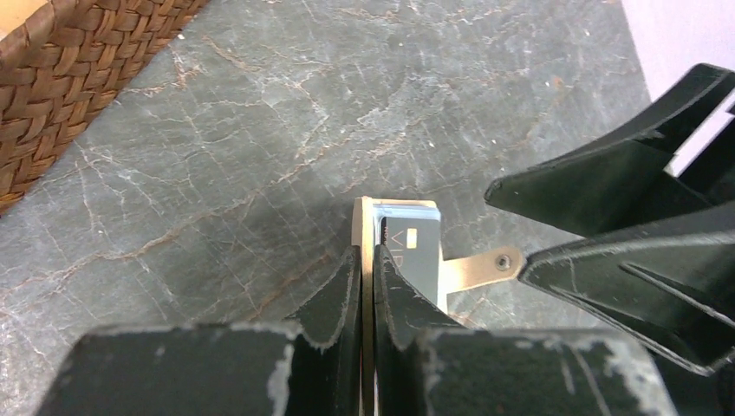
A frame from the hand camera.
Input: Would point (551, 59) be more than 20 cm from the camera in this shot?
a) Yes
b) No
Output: a) Yes
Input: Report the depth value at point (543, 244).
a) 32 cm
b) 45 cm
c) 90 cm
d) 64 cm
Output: a) 32 cm
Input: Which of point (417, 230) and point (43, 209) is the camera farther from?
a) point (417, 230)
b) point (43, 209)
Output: a) point (417, 230)
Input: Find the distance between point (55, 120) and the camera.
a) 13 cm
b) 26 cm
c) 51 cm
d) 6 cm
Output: a) 13 cm
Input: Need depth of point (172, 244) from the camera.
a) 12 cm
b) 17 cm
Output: b) 17 cm
